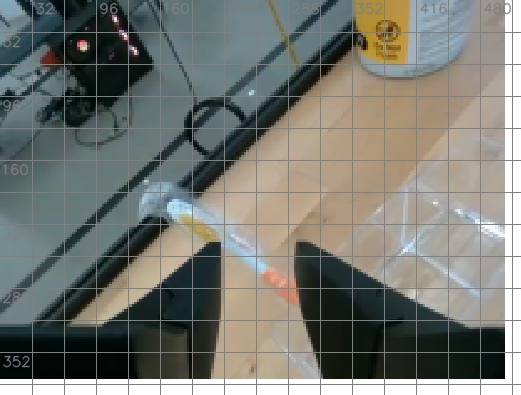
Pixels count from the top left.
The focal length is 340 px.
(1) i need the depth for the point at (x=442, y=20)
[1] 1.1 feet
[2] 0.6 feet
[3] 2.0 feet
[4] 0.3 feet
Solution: 1
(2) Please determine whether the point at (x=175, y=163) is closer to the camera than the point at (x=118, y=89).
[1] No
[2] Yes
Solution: 2
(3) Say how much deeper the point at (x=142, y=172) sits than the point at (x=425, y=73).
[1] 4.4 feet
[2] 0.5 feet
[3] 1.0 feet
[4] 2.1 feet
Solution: 1
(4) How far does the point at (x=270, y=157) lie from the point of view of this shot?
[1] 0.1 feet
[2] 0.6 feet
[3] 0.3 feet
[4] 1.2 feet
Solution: 4
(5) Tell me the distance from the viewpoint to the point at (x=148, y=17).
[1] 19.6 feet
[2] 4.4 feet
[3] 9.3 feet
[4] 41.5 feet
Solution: 3
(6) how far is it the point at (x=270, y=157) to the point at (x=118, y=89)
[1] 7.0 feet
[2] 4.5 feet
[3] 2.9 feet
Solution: 1
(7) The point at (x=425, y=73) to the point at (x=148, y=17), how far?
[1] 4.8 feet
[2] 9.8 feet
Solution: 2
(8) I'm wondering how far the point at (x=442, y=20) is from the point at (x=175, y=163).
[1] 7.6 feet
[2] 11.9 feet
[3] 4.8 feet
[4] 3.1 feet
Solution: 3
